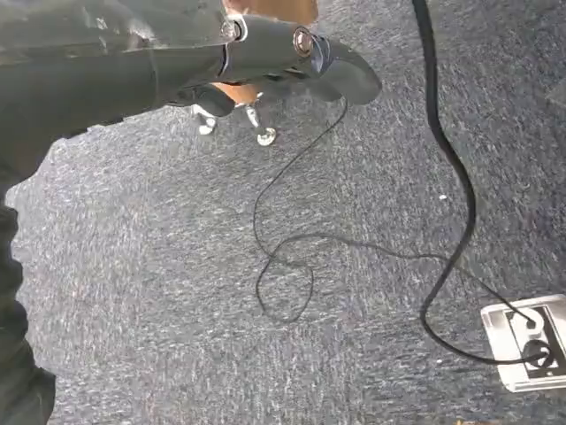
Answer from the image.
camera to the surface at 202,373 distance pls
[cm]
The surface at 202,373 appears at a camera distance of 75.1 centimeters.
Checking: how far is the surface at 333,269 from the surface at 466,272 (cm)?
The estimated distance from the surface at 466,272 to the surface at 333,269 is 22.5 centimeters.
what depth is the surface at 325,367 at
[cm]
From the lens, the surface at 325,367 is about 64.3 centimeters away.
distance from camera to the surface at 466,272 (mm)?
The camera sees the surface at 466,272 at a depth of 599 millimeters.
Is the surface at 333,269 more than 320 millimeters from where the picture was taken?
yes
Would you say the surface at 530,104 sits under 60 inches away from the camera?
yes
